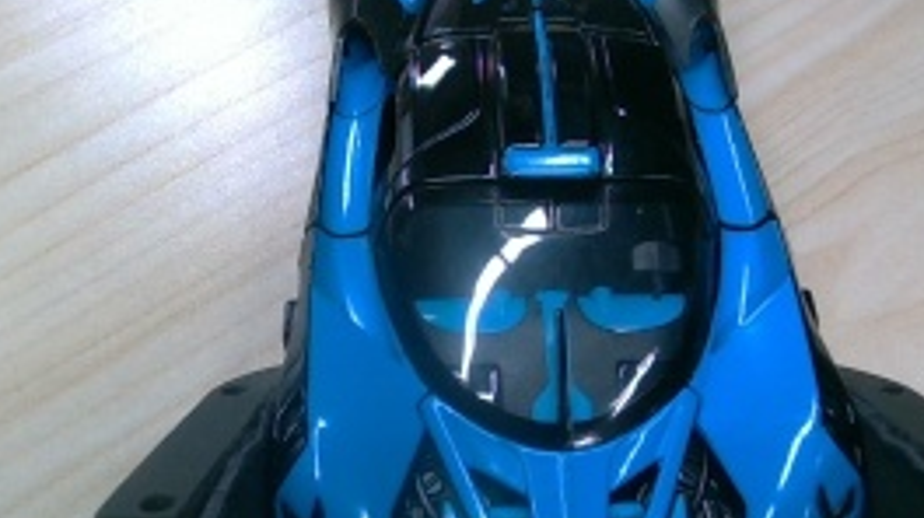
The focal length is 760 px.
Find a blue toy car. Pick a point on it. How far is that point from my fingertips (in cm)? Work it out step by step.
Where the fingertips would meet: pixel (544, 418), depth ≈ 11.4 cm
Blue toy car: pixel (568, 502), depth ≈ 7.4 cm
Forward = object depth - fingertip depth = 7.4 - 11.4 = -4.0 cm
Right of the fingertips ≈ -0.1 cm
Down from the fingertips ≈ 0.6 cm
Straight-line distance = sqrt(forward^2 + right^2 + down^2) = sqrt((-4.0)^2 + (-0.1)^2 + 0.6^2) = 4.0 cm
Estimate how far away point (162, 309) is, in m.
0.125
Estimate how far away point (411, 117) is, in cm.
8.8
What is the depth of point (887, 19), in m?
0.163
